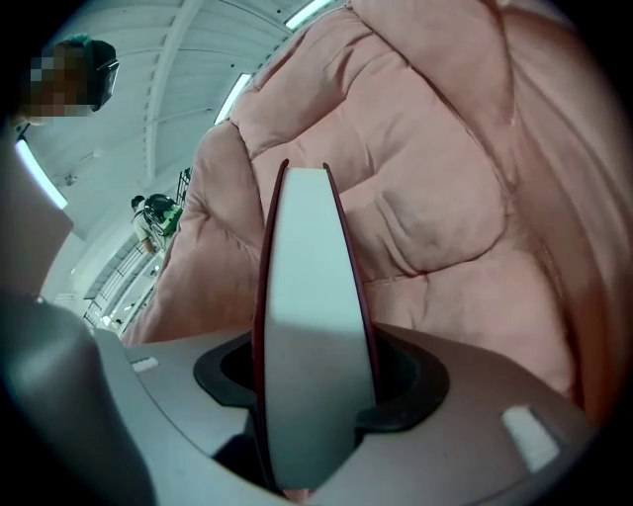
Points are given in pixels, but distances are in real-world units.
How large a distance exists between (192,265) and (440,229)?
1.072 feet

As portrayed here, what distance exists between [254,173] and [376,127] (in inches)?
10.02

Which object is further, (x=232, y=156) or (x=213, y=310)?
(x=232, y=156)

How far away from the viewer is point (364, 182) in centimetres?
19.1

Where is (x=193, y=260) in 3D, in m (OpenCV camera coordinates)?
(-0.203, 0.020, 0.201)

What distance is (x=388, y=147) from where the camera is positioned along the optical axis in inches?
5.73

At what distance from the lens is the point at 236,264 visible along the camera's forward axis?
0.24 metres

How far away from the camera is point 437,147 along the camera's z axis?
0.345 ft

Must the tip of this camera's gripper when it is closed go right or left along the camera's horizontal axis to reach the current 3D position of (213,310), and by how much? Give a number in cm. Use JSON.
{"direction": "left", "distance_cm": 15.3}

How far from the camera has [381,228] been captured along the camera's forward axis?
0.17 m

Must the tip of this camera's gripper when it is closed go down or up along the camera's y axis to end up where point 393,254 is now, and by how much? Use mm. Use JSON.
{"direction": "up", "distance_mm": 46}

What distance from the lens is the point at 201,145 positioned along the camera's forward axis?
0.28 meters

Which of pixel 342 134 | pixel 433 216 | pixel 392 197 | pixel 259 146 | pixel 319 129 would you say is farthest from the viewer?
pixel 259 146

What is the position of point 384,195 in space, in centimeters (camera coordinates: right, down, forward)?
(7.6, -6.1, 15.9)

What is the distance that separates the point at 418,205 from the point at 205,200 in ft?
1.18

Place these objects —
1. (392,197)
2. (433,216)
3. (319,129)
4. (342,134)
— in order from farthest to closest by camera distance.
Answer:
(319,129) → (342,134) → (392,197) → (433,216)

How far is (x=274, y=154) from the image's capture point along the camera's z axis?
25.9 centimetres

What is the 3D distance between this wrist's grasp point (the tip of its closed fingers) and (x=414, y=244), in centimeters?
12.5

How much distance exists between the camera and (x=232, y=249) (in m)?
0.25

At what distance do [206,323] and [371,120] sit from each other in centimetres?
36.3

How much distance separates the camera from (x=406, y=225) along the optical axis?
0.463ft

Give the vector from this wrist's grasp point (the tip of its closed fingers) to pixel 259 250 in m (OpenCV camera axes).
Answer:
(-0.108, -0.048, 0.174)

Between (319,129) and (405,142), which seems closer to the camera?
(405,142)

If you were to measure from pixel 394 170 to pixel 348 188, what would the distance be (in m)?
0.08

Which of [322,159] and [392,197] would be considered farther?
[322,159]

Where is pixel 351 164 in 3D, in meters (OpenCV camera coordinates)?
(0.046, -0.118, 0.192)

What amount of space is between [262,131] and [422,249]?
34.1 cm
